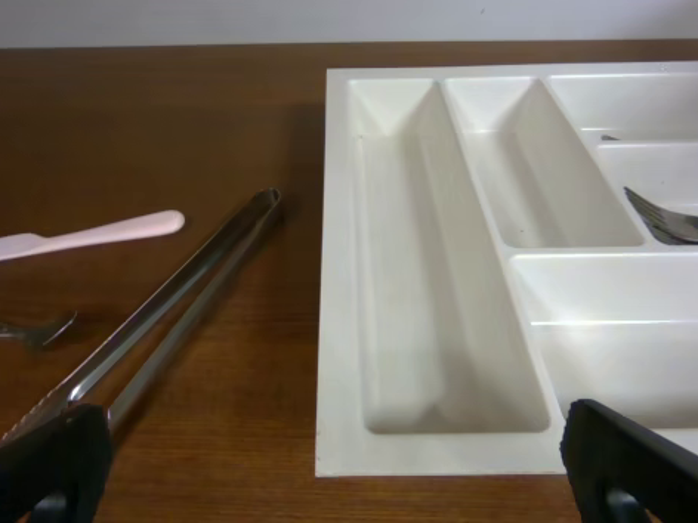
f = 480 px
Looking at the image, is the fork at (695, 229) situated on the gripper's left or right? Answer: Easy: right.
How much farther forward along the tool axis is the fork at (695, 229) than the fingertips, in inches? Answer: 9.0 in more.
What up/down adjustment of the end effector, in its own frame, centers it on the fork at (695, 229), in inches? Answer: The gripper should go 2.1 in down.
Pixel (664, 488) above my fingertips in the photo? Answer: No.
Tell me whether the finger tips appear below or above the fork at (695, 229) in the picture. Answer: The finger tips appear below the fork at (695, 229) in the picture.
